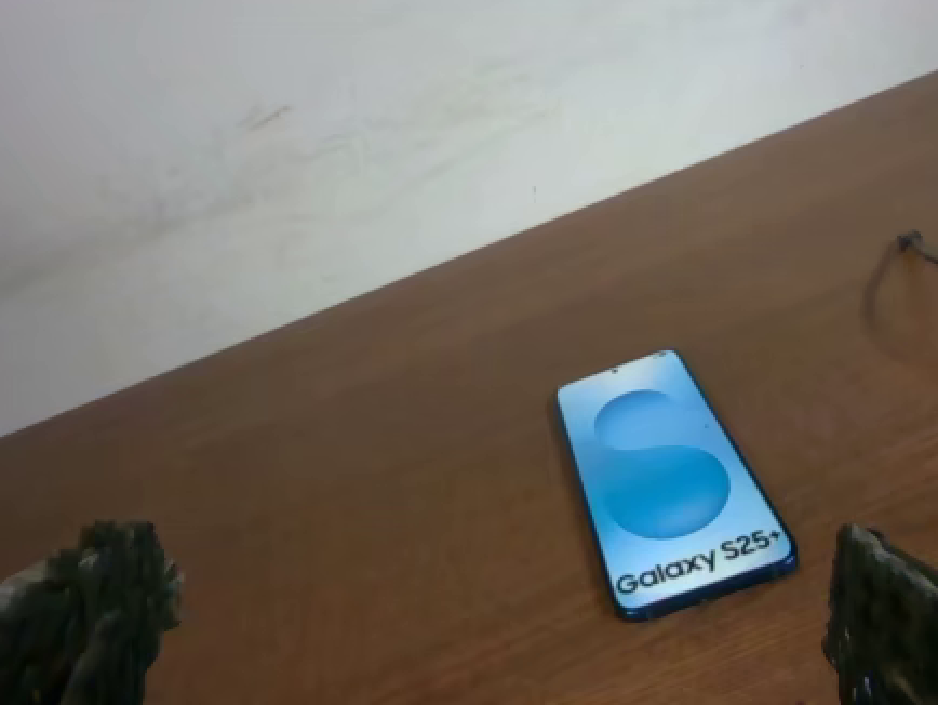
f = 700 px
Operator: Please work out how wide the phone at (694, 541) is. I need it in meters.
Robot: 0.075
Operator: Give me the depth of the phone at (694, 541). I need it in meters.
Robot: 0.291
